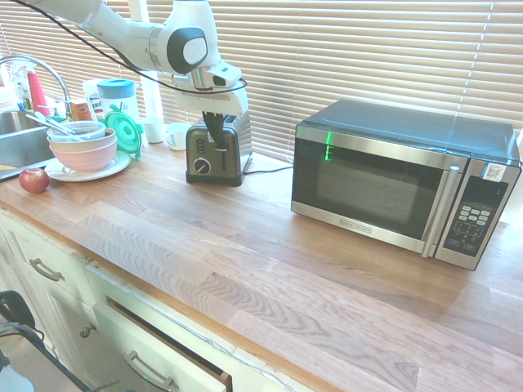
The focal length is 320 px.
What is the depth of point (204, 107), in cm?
82.0
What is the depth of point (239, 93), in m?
0.75
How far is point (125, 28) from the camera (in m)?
0.64
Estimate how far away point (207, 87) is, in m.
0.77
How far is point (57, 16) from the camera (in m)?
0.46
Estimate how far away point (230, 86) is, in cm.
73.3
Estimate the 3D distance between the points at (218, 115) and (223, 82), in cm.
11.3
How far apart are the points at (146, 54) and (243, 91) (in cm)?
22.3
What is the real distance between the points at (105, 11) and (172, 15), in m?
0.12
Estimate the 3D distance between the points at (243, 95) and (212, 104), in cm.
8.9
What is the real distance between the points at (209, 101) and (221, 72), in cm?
9.2
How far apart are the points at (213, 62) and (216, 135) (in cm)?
21.0
